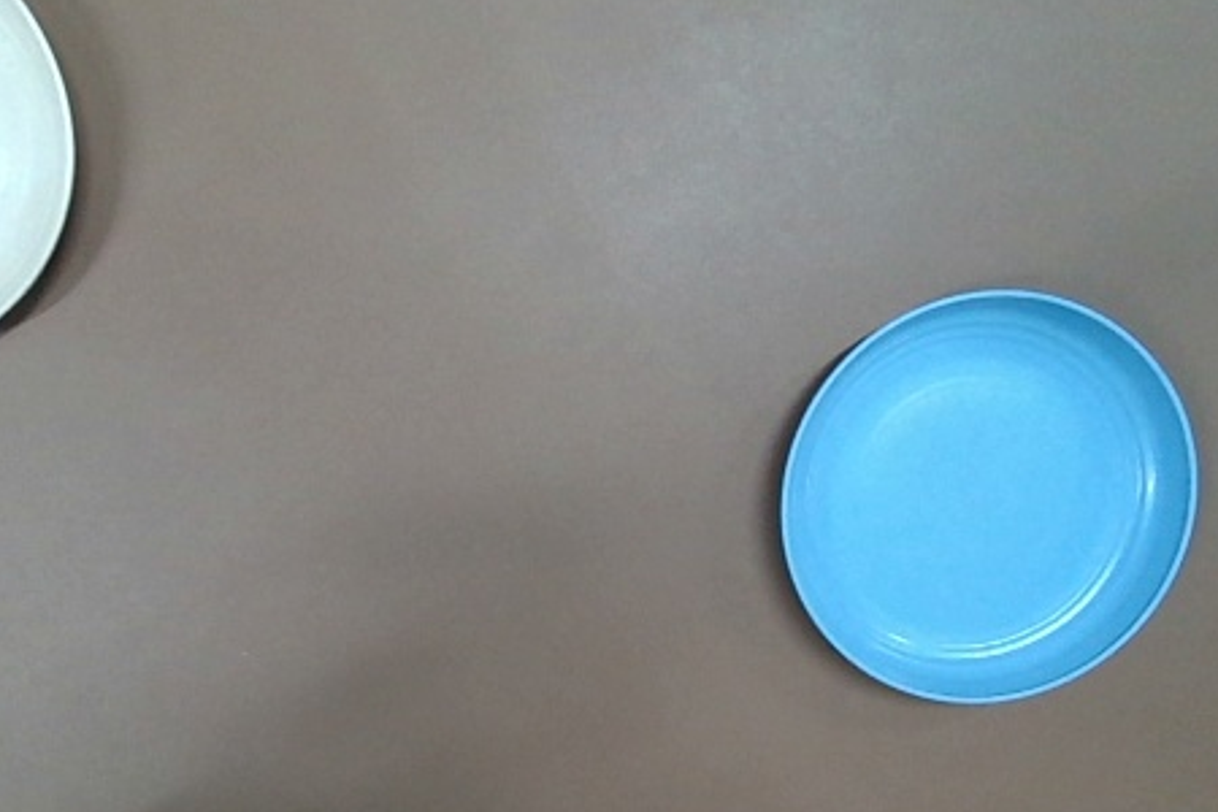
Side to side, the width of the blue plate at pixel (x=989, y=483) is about 19cm.
